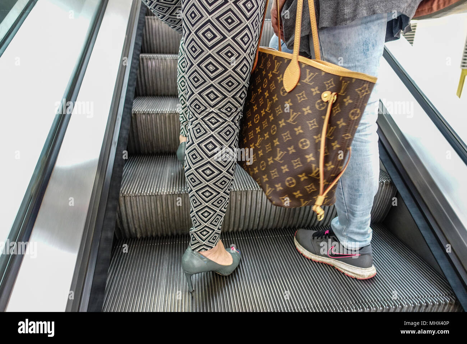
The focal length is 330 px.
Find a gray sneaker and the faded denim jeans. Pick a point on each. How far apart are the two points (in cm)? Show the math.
Gray sneaker: at (334, 253), depth ≈ 94.7 cm
Faded denim jeans: at (364, 144), depth ≈ 81.3 cm
Gap across the image ≈ 30.5 cm
Depth gap = 94.7 - 81.3 = 13.4 cm
Straight-line distance = √(gap across the image² + depth gap²) = √(30.5² + 13.4²) = 33.3 cm
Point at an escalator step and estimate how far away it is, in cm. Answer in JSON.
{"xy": [271, 277], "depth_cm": 91.9}
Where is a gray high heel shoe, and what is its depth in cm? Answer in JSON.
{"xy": [206, 264], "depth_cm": 84.4}
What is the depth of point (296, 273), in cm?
93.5
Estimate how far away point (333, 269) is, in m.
0.954
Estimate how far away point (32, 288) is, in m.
0.630
